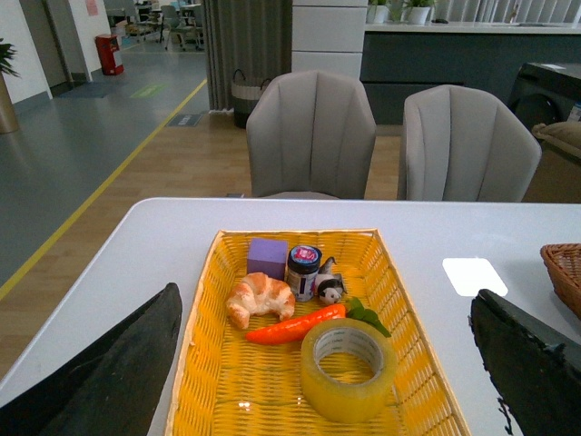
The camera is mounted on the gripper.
the spot at (131, 325)-the spot at (306, 242) closer to camera ... The spot at (131, 325)
the spot at (490, 143) ↔ the spot at (424, 269) distance ... 759 millimeters
the spot at (431, 361) depth (from camera) ... 409 millimeters
distance from camera to the spot at (90, 320) ... 540 millimeters
nearest pick (the spot at (424, 269), the spot at (490, 143)) ... The spot at (424, 269)
the spot at (306, 242)–the spot at (431, 361) distance ... 279 millimeters
measured distance the spot at (131, 325) to the spot at (261, 240) ... 508 millimeters
measured depth of the spot at (261, 240) ... 587 millimeters
